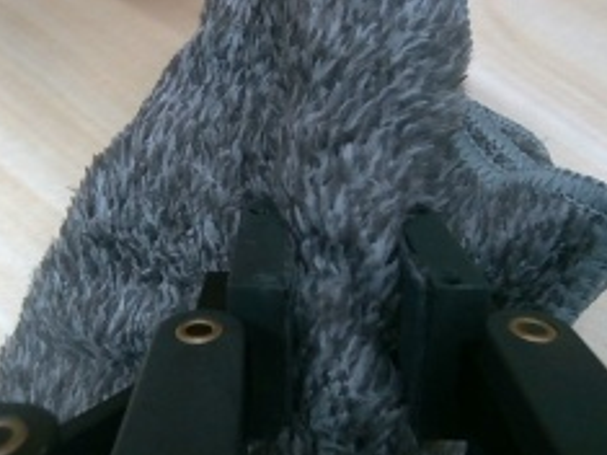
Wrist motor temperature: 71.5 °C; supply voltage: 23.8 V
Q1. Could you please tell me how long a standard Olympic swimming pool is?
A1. A standard Olympic swimming pool is 50 metres long.

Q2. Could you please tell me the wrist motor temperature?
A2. The wrist motor temperature is 71.5 °C.

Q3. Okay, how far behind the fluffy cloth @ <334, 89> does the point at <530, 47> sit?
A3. 8.6 cm

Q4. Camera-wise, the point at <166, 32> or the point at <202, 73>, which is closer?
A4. the point at <202, 73>

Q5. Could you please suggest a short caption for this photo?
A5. Robot gripper with fluffy grey cloth

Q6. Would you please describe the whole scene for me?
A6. A fluffy grey cloth with a stitched edge lies on a pale, wood-grained surface. The black fingers of a gripper, with brass-coloured rings at their joints, reach in from the bottom of the view on either side of a fold of the cloth.

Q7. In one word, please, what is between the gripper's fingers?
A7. Cloth

